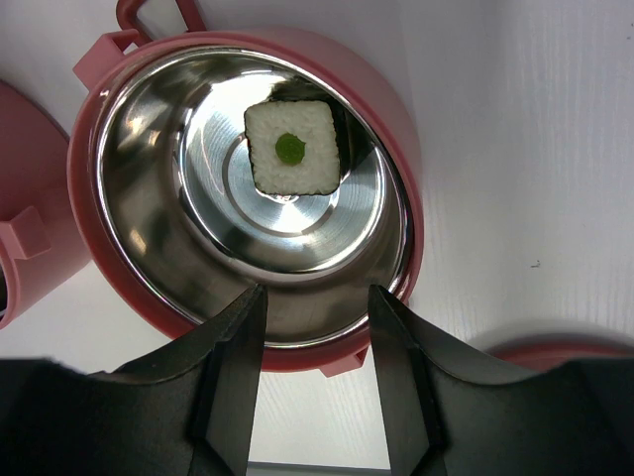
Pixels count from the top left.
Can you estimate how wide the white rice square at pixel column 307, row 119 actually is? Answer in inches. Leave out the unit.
1.5
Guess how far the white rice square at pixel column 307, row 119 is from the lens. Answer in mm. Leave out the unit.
161
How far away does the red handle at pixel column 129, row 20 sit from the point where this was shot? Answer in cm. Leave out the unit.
17.9
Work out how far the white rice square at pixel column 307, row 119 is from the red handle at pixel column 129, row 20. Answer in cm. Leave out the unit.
10.0
